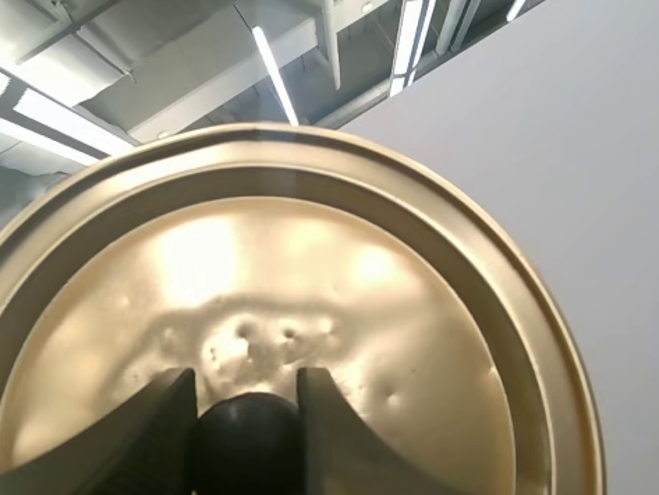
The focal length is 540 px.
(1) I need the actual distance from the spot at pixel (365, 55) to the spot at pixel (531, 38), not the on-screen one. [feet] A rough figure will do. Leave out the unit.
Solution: 12
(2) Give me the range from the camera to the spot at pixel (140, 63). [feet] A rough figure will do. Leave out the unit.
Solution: 9
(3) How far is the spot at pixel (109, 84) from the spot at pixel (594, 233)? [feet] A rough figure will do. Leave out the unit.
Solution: 9
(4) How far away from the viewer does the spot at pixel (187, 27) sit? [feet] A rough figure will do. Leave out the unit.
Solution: 9
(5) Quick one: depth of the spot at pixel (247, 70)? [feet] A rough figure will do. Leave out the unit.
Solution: 11
